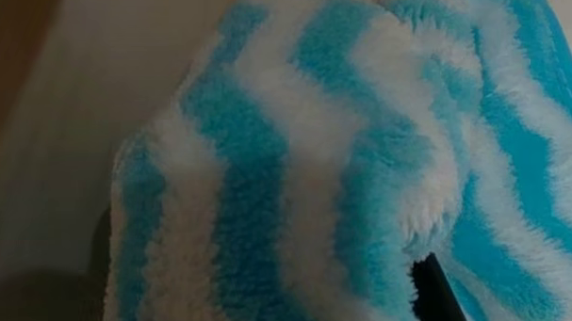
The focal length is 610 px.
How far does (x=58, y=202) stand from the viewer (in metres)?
0.194

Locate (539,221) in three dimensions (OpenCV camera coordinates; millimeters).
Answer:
(51, 12, 121)

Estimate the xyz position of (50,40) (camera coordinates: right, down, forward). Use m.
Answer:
(-0.063, -0.032, 0.167)

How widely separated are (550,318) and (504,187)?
0.093 ft

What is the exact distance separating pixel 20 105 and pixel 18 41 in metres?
0.017

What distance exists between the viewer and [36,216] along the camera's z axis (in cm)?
18.3

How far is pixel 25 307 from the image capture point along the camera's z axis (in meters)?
0.189

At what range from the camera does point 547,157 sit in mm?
124

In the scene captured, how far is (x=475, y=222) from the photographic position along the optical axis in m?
0.123

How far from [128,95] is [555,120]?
15.0cm

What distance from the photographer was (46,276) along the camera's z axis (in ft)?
0.647

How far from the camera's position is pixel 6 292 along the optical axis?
0.176 metres

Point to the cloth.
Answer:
(270,237)

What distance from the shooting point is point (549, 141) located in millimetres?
125
